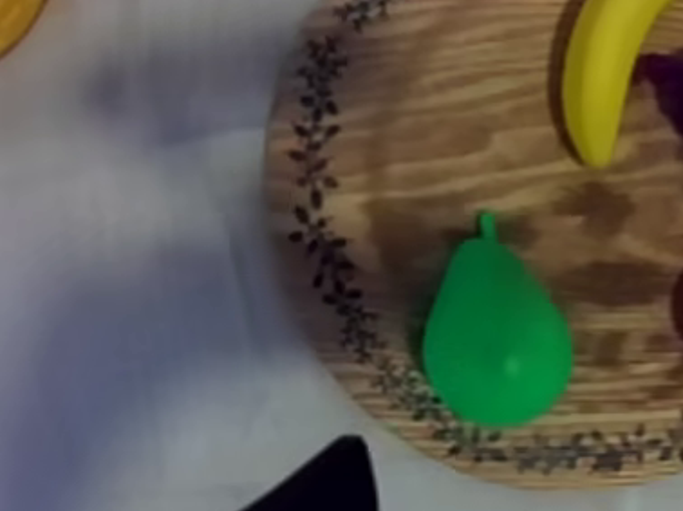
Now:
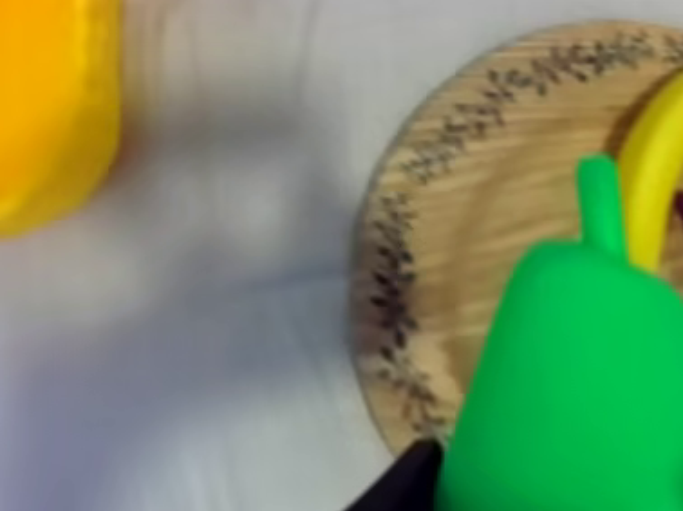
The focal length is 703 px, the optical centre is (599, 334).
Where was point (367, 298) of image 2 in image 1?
[284, 151]
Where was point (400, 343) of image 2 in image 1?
[316, 203]
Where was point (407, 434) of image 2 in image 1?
[319, 307]
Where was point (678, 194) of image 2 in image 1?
[648, 56]
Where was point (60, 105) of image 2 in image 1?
out of view
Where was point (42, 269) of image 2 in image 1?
out of view
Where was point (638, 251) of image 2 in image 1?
[593, 112]
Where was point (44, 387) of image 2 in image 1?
out of view
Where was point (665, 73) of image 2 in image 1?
out of view
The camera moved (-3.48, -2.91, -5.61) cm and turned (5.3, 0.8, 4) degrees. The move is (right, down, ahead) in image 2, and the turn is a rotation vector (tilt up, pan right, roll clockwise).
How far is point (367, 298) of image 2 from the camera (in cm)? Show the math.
Match in image 1: (284, 151)
Lens distortion: too large to triangulate
Depth by eye ≈ 36.7 cm
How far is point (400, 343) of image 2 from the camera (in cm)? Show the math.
Match in image 1: (316, 203)
Lens distortion: too large to triangulate
Depth by eye ≈ 37.6 cm
